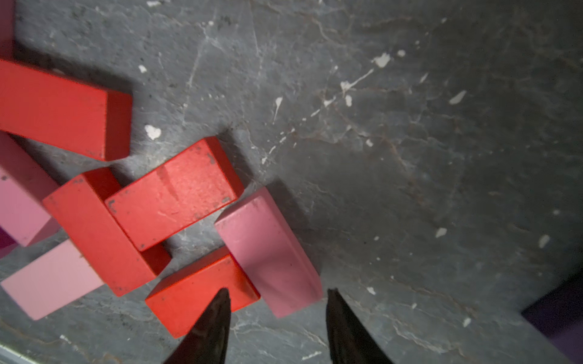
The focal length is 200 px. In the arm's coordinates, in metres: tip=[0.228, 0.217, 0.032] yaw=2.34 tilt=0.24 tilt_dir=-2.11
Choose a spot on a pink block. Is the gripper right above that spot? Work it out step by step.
Pink block: at (268, 249)
Going straight down, the gripper lands at: (283, 286)
Error right in the image ≈ -0.008 m
Error up in the image ≈ 0.019 m
Image right, in the arm's axes = (cos(yaw), sin(yaw)) = (cos(2.34), sin(2.34)) = (-0.696, 0.718)
Image up, in the arm's axes = (-sin(yaw), cos(yaw)) = (-0.718, -0.696)
Move = error right * image right + error up * image up = -0.008 * (-0.696, 0.718) + 0.019 * (-0.718, -0.696) = (-0.008, -0.019) m
Target = tip + move = (0.228, 0.217) + (-0.008, -0.019) = (0.220, 0.198) m
Distance to move = sqrt((-0.008)^2 + (-0.019)^2) = 0.021 m
Lined up (within 0.02 m)? 0.021 >= 0.02, so no
